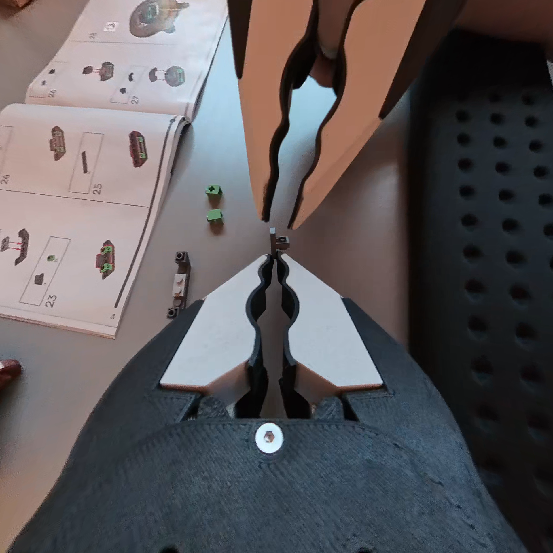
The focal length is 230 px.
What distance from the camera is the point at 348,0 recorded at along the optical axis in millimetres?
111

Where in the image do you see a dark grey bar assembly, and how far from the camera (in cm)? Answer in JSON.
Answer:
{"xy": [179, 284], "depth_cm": 16.2}

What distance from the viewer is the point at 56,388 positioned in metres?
0.15

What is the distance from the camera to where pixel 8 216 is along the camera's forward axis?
195 mm

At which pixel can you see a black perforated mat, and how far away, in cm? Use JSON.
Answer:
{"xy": [493, 239], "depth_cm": 14.1}

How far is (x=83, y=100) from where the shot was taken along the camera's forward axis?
22.4cm

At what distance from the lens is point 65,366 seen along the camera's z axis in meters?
0.16

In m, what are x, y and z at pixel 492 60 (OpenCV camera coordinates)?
(0.170, -0.170, 0.183)

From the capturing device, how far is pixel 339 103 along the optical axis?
0.10 meters

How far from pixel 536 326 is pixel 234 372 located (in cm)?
16.4

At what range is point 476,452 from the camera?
0.367 ft

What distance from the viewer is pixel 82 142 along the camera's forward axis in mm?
201

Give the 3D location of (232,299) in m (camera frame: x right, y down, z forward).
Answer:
(-0.018, 0.009, 0.096)

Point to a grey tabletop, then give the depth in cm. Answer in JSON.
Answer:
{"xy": [75, 373], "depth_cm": 15.5}

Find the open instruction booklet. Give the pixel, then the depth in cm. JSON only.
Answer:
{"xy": [89, 185], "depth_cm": 19.5}

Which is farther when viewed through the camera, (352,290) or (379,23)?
(352,290)

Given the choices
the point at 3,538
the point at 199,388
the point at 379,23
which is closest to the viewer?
the point at 199,388

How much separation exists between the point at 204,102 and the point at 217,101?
13 millimetres

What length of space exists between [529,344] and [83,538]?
0.19 metres

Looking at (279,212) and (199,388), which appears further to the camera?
(279,212)

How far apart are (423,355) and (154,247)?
7.74 inches
